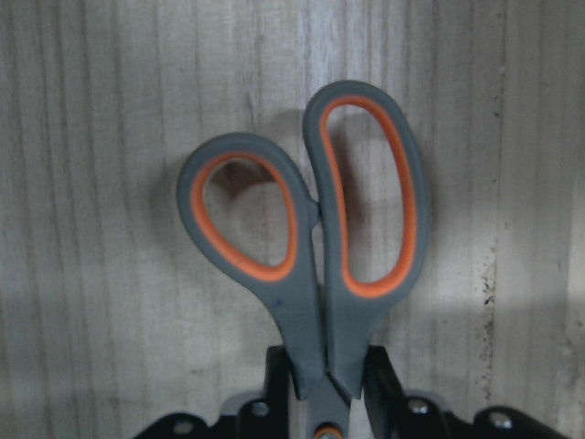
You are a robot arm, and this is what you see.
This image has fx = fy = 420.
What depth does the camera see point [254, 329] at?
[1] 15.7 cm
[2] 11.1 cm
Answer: 1
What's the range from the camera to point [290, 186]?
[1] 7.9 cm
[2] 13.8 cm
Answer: 2
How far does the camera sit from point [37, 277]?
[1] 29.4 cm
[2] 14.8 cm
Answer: 2
